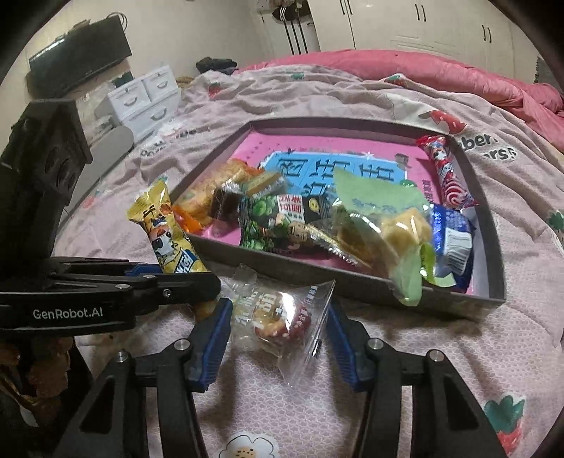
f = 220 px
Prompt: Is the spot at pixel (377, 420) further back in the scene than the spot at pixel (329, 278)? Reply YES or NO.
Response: NO

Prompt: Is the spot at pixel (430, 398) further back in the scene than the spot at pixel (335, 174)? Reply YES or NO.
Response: NO

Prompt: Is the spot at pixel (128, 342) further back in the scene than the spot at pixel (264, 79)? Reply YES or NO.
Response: NO

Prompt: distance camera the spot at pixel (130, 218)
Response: 13.3cm

